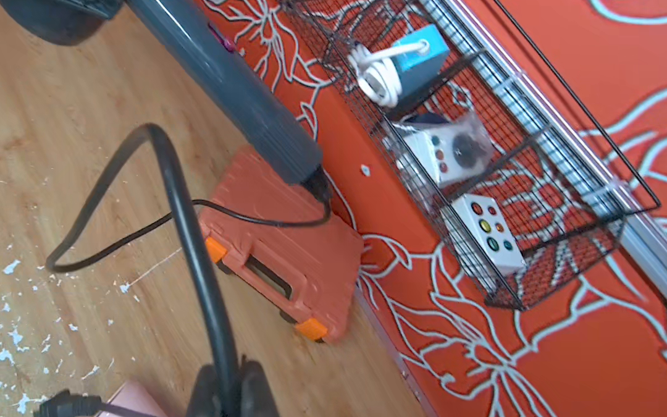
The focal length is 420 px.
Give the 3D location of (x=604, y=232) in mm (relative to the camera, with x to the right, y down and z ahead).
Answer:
(305, 19, 589)

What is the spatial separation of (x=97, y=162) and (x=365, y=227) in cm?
46.3

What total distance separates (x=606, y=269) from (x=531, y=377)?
18.5cm

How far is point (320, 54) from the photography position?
0.71m

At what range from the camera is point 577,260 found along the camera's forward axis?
61.6 centimetres

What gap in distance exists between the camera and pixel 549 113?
565 mm

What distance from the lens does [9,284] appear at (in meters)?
0.43

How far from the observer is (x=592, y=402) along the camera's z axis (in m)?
0.68

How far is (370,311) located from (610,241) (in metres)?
0.36

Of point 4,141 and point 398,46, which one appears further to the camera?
point 4,141

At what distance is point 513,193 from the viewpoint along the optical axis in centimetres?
62.6

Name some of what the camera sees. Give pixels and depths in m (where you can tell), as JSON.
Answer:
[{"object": "handle", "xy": [217, 71]}, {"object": "black plug", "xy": [55, 410], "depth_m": 0.423}]

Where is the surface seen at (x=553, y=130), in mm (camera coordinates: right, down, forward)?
(252, -93, 568)

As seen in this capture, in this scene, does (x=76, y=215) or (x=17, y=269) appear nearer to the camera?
(x=17, y=269)

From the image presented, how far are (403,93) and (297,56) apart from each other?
0.33 meters

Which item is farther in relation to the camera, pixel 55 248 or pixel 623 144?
pixel 623 144

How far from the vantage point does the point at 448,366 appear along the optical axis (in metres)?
0.77

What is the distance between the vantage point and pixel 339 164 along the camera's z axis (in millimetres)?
762
